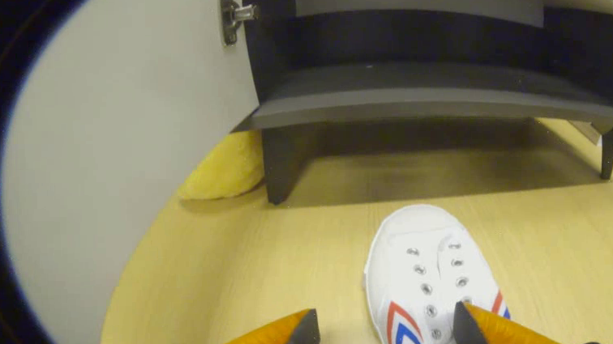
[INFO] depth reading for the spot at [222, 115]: 7 inches.
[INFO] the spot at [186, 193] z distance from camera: 13 inches.
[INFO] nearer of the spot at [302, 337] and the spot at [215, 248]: The spot at [302, 337].
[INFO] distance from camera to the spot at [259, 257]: 9 inches.
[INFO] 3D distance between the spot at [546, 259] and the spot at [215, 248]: 13 inches.
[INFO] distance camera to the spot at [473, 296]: 4 inches.
